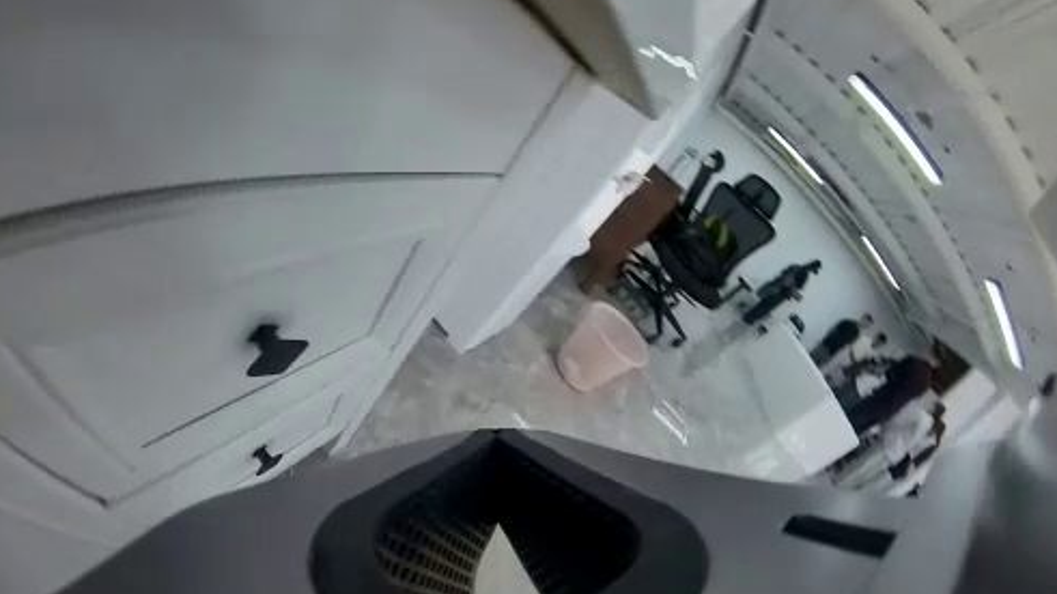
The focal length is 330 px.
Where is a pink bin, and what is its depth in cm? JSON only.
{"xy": [603, 345], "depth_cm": 103.8}
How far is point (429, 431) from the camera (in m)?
0.750
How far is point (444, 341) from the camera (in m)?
0.991
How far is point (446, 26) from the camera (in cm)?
10.6
